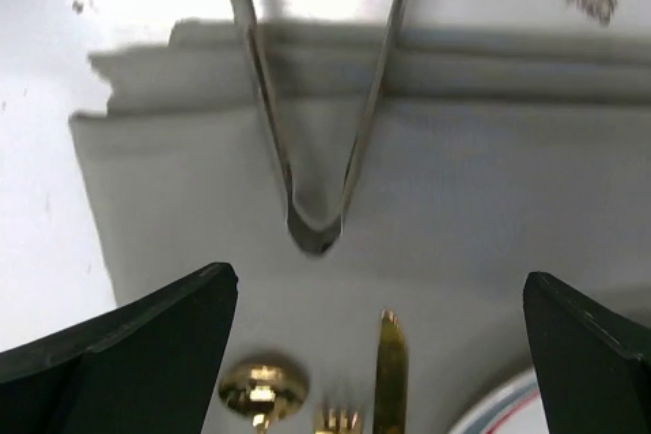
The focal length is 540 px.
1. What forward advance puts the fingertips level with the gold spoon @ (x=260, y=391)? Reply in plain English.
11 millimetres from the fingertips.
2. Sideways adjustment for the gold spoon @ (x=260, y=391)? Reply in plain English.
Probably 57 millimetres left.
